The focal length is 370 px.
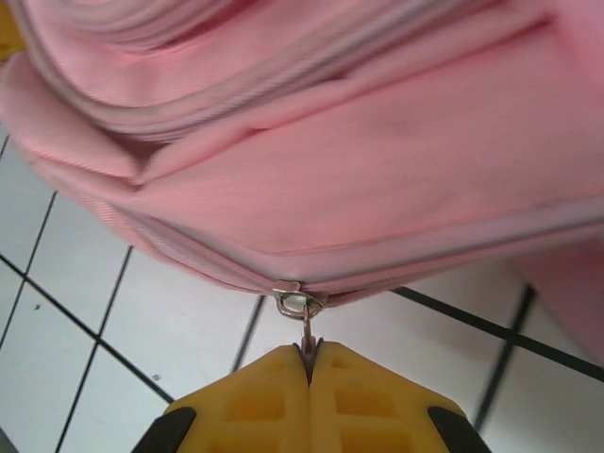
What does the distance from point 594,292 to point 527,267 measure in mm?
20

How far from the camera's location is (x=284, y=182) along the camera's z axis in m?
0.078

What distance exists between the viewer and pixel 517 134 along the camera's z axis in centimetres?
6.7

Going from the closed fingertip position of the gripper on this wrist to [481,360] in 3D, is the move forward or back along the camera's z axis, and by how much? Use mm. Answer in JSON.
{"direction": "forward", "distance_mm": 38}

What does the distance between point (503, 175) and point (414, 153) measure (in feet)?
0.056

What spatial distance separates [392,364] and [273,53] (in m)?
0.119

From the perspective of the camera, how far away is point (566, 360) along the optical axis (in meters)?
0.120

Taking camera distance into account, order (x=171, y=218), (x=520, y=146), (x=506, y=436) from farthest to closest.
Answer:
(x=506, y=436) → (x=171, y=218) → (x=520, y=146)

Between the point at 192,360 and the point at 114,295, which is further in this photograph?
the point at 114,295

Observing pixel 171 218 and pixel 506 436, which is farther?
pixel 506 436

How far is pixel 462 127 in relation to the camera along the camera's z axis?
0.069m

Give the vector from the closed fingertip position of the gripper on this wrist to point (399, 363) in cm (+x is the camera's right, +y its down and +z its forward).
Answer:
(3.6, 1.7, 5.0)

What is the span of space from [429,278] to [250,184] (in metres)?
0.092

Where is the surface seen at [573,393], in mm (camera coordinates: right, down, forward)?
(87, 52, 118)

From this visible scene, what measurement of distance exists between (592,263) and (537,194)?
0.071 meters

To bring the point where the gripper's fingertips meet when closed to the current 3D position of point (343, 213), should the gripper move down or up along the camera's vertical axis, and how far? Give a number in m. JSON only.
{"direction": "up", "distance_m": 0.038}

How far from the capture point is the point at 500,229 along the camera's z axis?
7.0 cm

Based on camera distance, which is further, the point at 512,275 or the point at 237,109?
the point at 512,275

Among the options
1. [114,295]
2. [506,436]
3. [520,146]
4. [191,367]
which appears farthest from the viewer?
[114,295]

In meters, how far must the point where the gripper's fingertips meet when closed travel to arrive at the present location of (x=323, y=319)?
0.068

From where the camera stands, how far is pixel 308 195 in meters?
0.078

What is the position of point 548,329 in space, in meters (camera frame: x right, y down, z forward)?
(0.082, 0.033, 0.123)

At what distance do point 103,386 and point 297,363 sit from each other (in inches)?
7.59

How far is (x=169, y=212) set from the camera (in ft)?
0.291

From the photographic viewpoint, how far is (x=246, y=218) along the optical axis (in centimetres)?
8.3

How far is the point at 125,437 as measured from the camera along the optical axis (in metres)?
0.204

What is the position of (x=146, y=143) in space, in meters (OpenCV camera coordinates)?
(-0.040, -0.022, 0.095)
